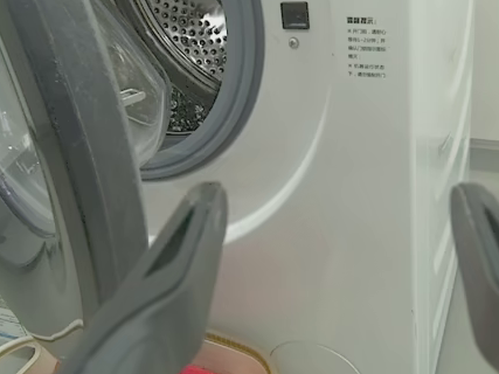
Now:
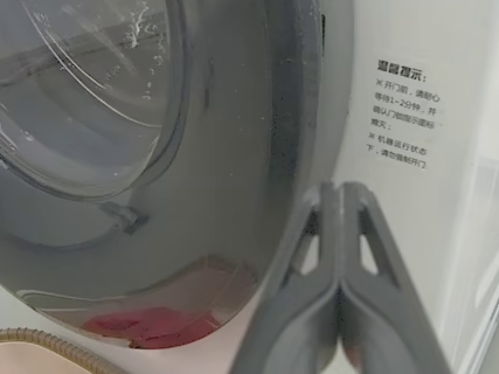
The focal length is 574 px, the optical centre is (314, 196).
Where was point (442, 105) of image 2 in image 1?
[388, 40]
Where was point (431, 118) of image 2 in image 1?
[383, 50]
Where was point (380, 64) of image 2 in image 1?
[347, 24]
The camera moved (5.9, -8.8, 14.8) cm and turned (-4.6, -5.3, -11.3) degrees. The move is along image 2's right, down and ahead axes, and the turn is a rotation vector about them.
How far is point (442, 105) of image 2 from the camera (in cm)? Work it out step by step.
Match in image 1: (388, 40)
Lens distortion: small
With the camera's turn undone = (388, 40) rotated by (4.6, 5.3, 11.3) degrees = (480, 10)
Parallax in y = 10 - 105 = -95 px
Pixels from centre = 10 - 196 = -186 px
Depth = (focal length · move down - pixels from centre · move ahead) / parallax = (574 · (-8.8) - (-186) · 14.8) / (-95) = (-5051.2 - (-2752.8)) / (-95) = -2298.4 / (-95) = 24.2 cm
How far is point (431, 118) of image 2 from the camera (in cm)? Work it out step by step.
Match in image 1: (383, 50)
Lens distortion: small
With the camera's turn undone = (383, 50) rotated by (4.6, 5.3, 11.3) degrees = (473, 20)
Parallax in y = 20 - 118 = -98 px
Pixels from centre = 20 - 196 = -176 px
Depth = (focal length · move down - pixels from centre · move ahead) / parallax = (574 · (-8.8) - (-176) · 14.8) / (-98) = (-5051.2 - (-2604.8)) / (-98) = -2446.4 / (-98) = 25.0 cm
